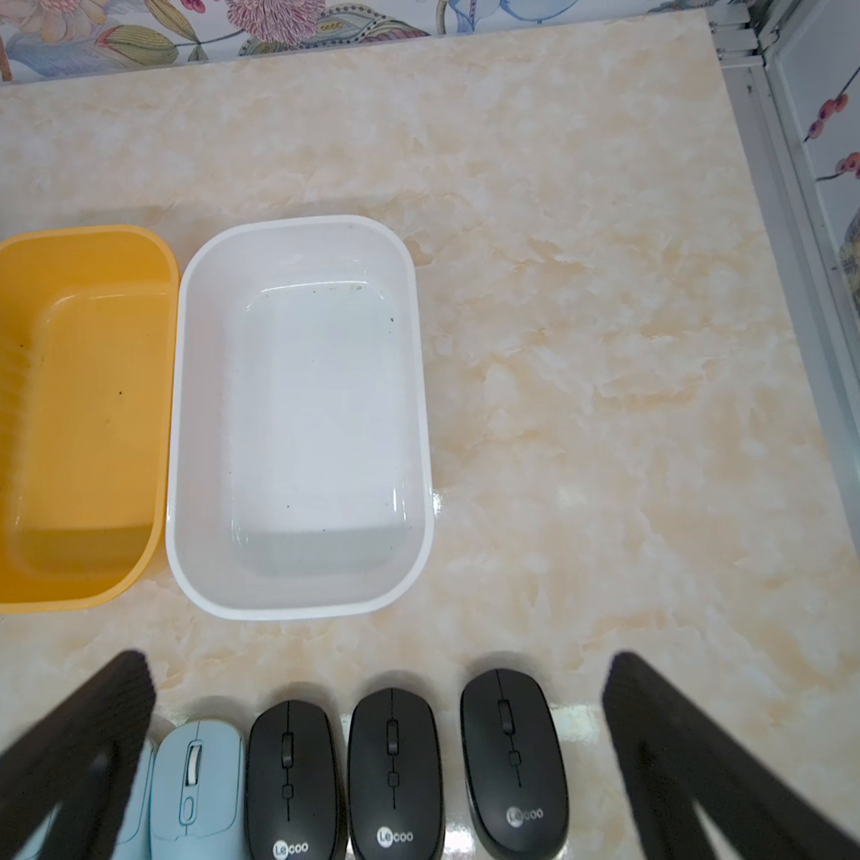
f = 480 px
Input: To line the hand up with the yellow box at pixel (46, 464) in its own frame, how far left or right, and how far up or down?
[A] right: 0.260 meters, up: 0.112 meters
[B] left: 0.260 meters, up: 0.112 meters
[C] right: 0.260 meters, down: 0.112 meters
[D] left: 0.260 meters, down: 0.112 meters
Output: D
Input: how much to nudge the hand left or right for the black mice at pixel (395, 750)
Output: right: 0.009 meters
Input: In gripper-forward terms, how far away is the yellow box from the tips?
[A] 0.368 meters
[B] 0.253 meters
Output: B
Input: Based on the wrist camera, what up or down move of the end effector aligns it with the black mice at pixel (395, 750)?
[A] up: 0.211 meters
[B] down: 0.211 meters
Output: B
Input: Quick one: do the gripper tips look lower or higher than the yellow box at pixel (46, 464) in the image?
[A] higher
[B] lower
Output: B
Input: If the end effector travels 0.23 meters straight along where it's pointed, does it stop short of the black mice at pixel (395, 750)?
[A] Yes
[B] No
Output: B
